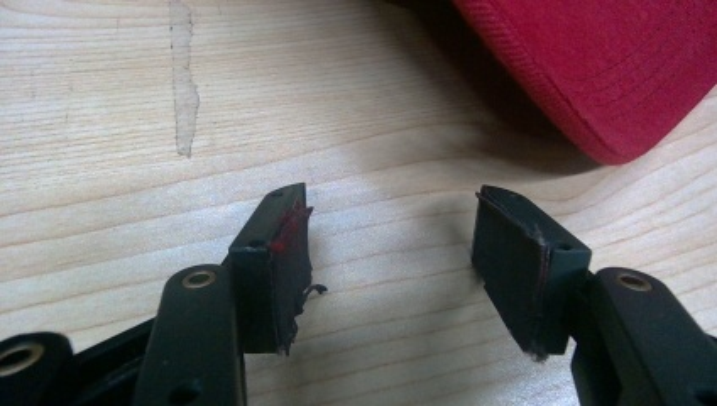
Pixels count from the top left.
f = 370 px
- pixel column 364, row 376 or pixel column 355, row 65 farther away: pixel column 355, row 65
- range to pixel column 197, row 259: 4.2in
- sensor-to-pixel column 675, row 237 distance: 4.3in
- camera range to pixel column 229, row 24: 5.7in
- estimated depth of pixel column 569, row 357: 3.7in
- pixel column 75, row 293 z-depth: 4.0in
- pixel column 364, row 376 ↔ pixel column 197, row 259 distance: 2.2in
